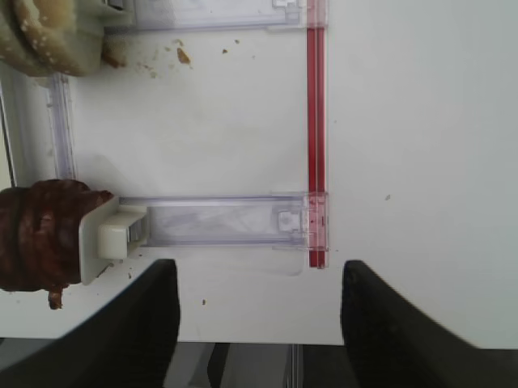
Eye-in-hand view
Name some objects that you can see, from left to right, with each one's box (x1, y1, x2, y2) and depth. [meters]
- brown glazed food: [0, 180, 113, 310]; 0.205 m
- sesame bun: [0, 0, 53, 77]; 0.180 m
- sesame bun: [15, 0, 117, 76]; 0.175 m
- white plastic holder: [79, 197, 149, 285]; 0.220 m
- clear plastic rail: [120, 193, 327, 251]; 0.256 m
- red strip: [307, 27, 326, 268]; 0.235 m

